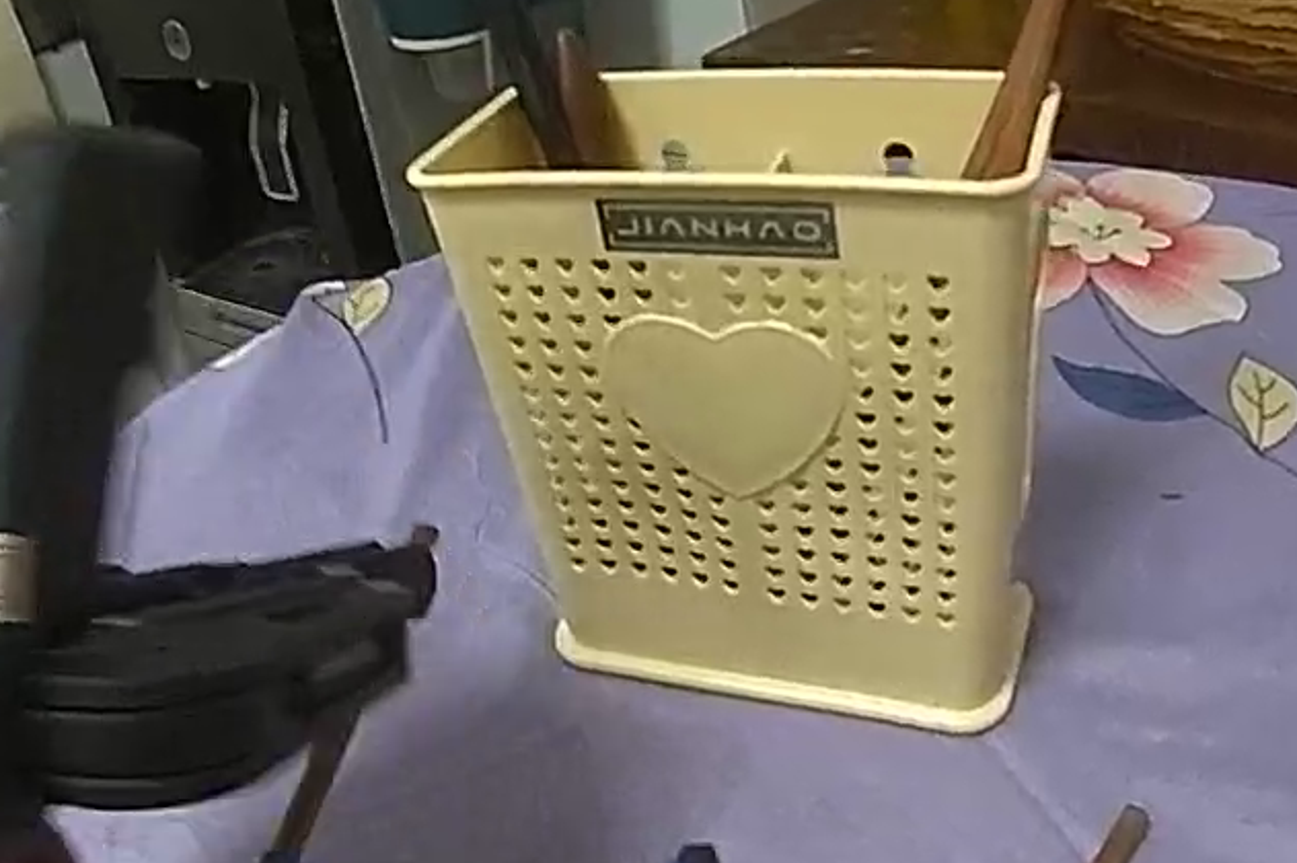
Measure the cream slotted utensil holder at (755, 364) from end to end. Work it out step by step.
Actual size ≈ 16.7 cm
Opposite edges: (708, 689), (734, 73)
Apparent size = √((734 - 708)² + (689 - 73)²) = 617 px
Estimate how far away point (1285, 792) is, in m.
0.27
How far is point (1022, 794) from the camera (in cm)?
29.4
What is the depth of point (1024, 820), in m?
0.29
